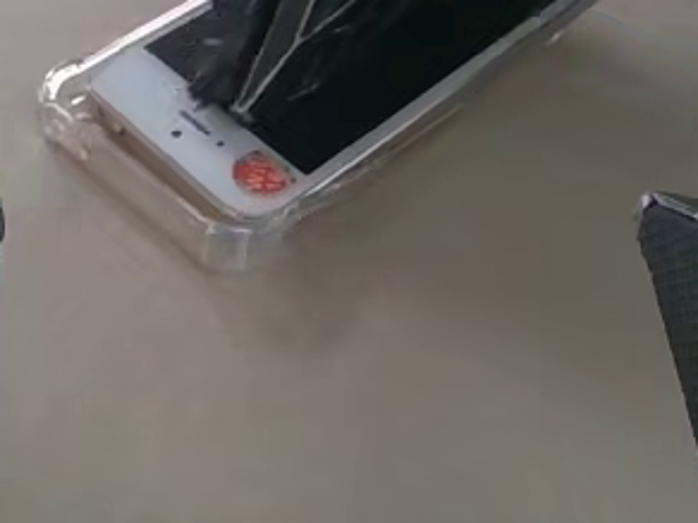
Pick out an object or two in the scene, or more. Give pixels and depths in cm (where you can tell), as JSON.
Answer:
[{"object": "clear plastic phone case", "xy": [84, 103]}, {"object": "white smartphone", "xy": [185, 108], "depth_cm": 18.0}]

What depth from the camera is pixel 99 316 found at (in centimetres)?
15.9

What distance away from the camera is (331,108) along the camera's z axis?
186 millimetres

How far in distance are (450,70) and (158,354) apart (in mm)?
87

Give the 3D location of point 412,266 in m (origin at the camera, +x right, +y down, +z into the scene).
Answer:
(0.011, 0.001, 0.176)

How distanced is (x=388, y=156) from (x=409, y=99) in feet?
0.043

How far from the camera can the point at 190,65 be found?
0.613ft

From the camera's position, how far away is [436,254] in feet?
0.584

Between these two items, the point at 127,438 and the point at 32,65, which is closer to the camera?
the point at 127,438

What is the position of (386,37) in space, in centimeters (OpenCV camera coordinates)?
(0.8, -4.8, 19.9)

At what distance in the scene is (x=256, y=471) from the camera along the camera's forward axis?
14.5cm

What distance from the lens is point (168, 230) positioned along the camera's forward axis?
0.173 m

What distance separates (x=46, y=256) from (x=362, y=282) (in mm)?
56

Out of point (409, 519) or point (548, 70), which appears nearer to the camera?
point (409, 519)

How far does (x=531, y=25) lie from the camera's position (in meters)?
0.212

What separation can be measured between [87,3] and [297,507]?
0.412 feet

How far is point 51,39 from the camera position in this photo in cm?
19.8

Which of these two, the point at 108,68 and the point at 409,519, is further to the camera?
the point at 108,68
